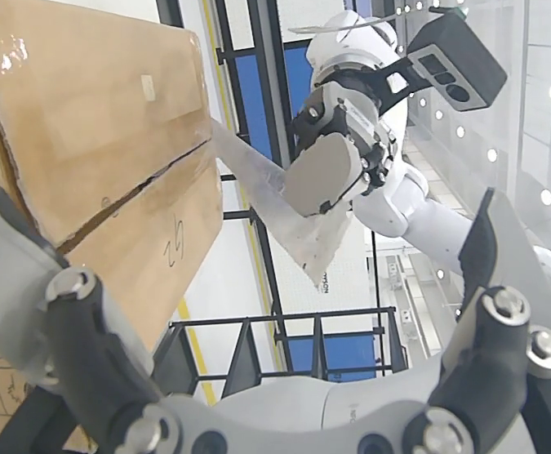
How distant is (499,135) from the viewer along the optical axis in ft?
17.956

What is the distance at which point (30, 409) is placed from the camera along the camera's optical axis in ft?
0.274

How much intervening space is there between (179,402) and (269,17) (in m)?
1.235

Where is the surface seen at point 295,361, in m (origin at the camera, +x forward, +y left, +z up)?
(3.743, -0.190, -1.221)

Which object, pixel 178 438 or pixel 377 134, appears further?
pixel 377 134

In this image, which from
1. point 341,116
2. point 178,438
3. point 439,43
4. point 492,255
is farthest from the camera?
point 341,116

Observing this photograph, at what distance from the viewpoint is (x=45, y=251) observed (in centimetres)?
8.6

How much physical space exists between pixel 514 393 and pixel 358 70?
316 mm

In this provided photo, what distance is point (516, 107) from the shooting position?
202.43 inches

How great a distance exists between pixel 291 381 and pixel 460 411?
0.573 m

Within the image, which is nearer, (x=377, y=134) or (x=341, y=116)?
(x=341, y=116)

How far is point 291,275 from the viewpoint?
3853 mm

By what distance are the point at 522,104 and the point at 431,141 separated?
153.8cm

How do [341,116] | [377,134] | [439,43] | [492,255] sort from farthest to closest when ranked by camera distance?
[377,134]
[341,116]
[439,43]
[492,255]

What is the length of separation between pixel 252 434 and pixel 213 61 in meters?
3.254

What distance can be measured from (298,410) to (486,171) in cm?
622.6

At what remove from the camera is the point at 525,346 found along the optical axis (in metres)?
0.074

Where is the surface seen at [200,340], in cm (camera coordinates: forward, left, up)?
(237.9, 43.3, -64.9)

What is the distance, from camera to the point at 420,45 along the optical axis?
0.245 meters

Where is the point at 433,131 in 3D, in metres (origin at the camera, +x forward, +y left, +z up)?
(6.365, -2.673, 1.596)

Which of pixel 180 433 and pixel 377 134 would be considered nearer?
pixel 180 433

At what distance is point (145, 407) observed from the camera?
0.221 feet

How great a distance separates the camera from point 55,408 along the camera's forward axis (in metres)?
0.084
